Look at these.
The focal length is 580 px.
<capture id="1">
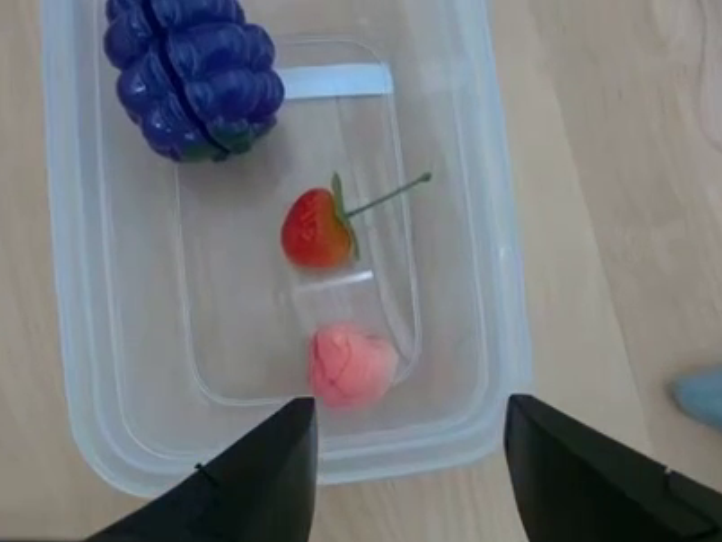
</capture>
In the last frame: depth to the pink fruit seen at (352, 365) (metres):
0.180
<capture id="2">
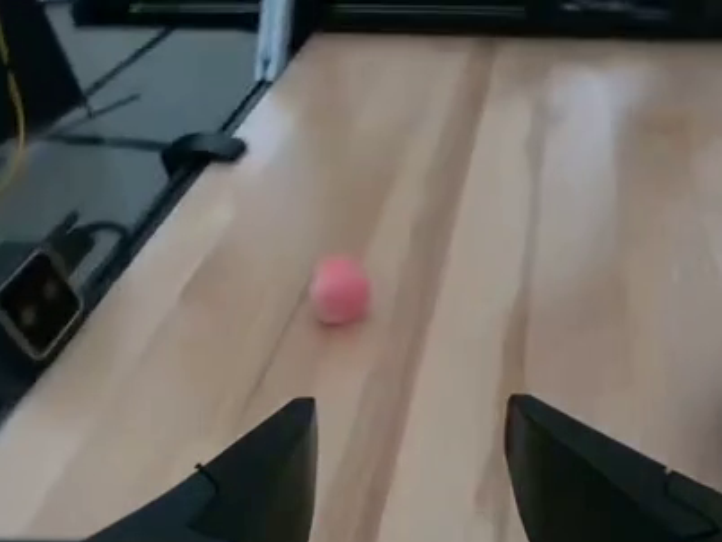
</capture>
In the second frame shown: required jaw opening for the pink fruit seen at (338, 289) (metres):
0.031
